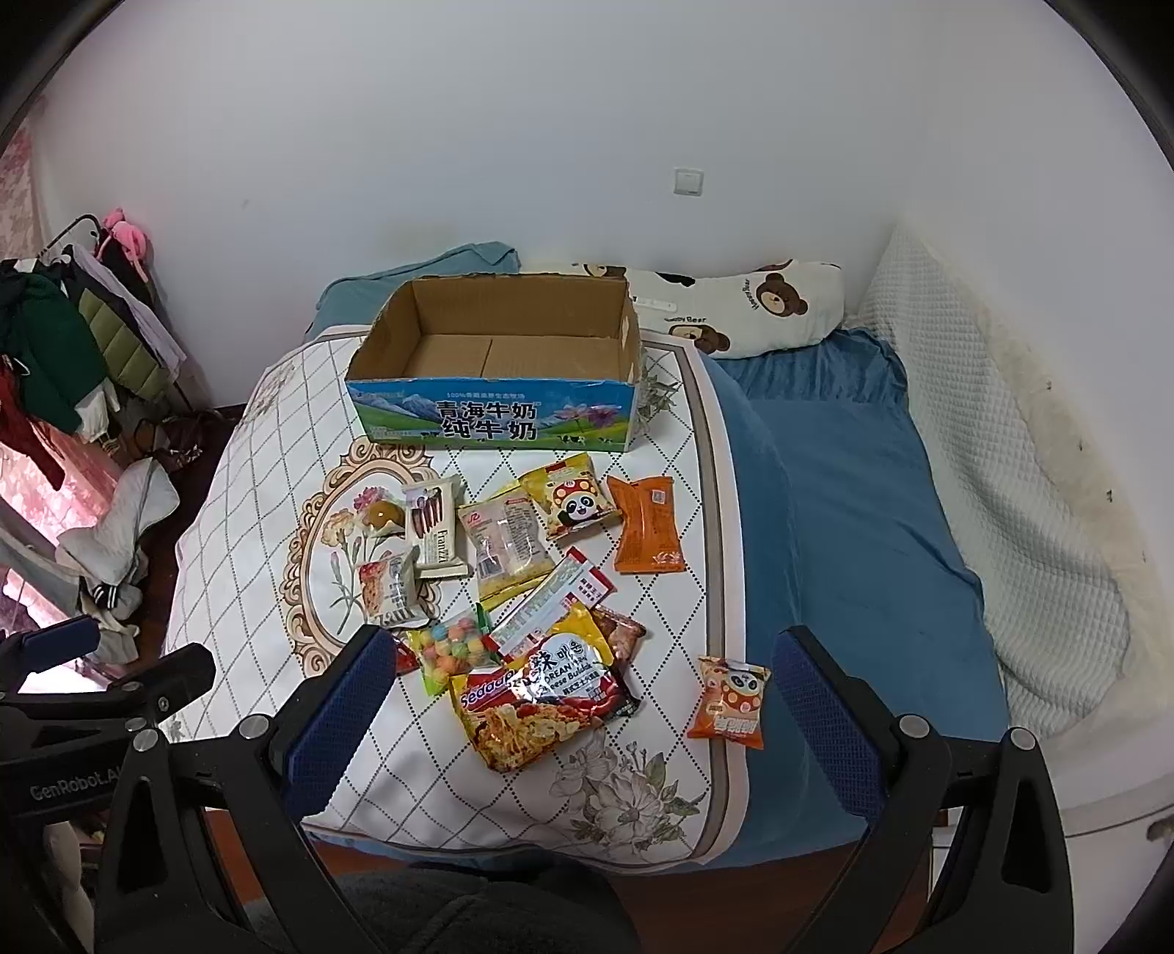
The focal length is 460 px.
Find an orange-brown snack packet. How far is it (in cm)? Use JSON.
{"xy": [650, 544], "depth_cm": 47.7}
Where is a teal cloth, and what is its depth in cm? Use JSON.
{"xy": [356, 299], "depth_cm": 126.6}
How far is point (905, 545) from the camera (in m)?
0.841
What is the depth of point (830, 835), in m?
0.566
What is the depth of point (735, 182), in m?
1.051
